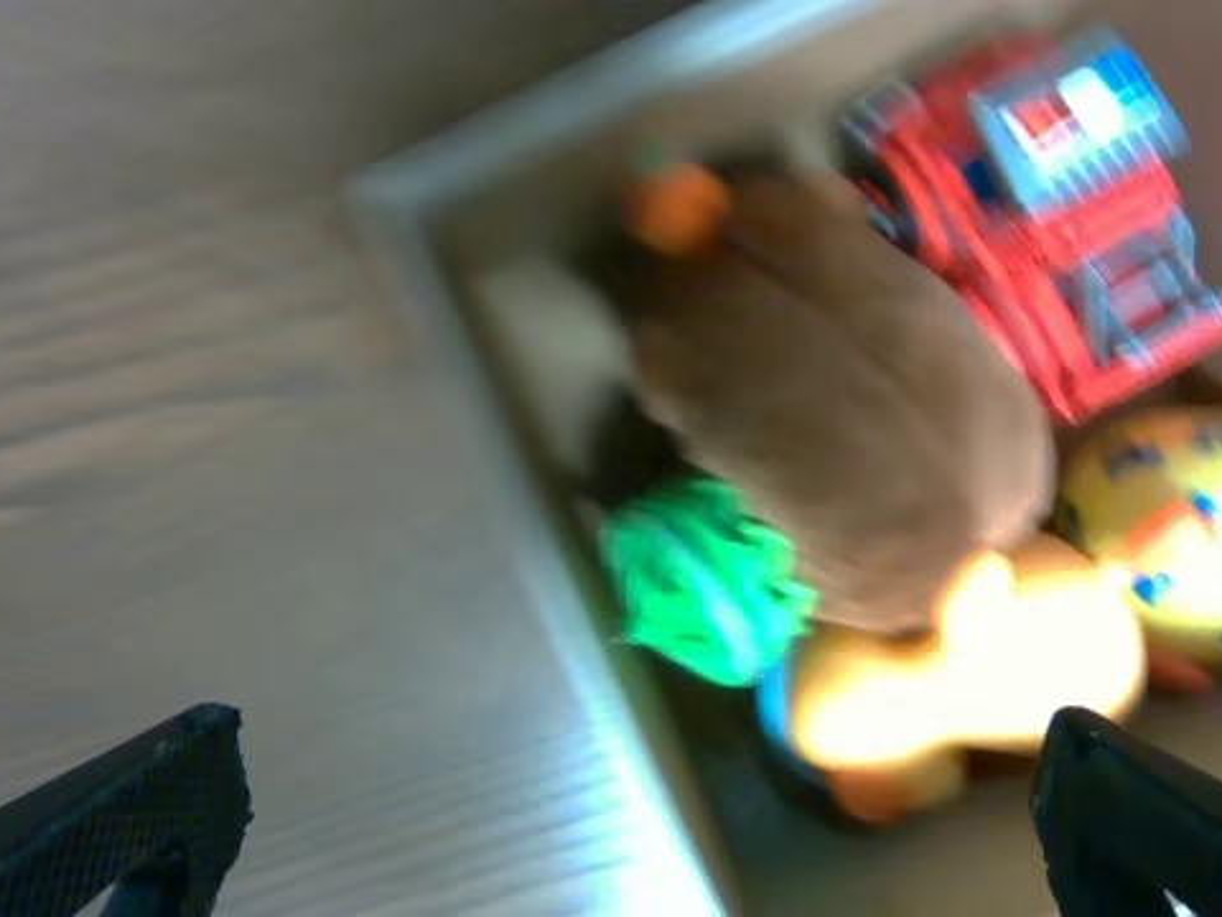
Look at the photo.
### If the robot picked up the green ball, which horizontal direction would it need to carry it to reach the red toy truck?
Right.

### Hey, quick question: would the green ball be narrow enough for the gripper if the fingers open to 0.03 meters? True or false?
False.

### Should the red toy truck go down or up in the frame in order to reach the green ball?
Down.

